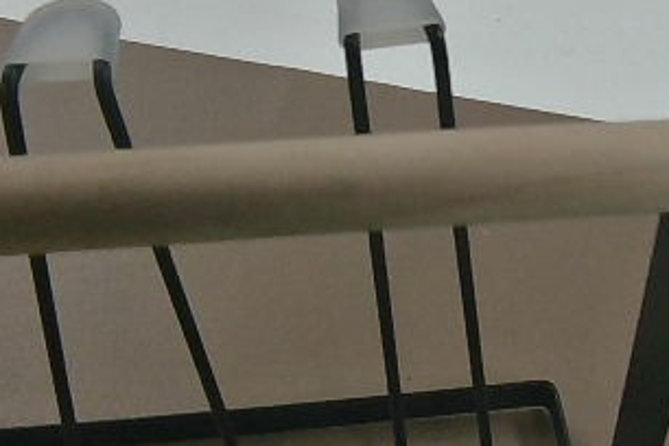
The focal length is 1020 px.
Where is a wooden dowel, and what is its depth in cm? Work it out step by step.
Pixel: (42, 204)
Edges: (227, 145), (233, 236)
Apparent span = sqrt((233 - 227)^2 + (236 - 145)^2) = 91 px
Actual span: about 1.3 cm
Distance from the camera = focal length * actual span / apparent span = 1020 * 1.3 / 91 = 14.6 cm
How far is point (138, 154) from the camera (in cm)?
14.3
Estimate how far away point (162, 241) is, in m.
0.143
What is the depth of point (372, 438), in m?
0.312
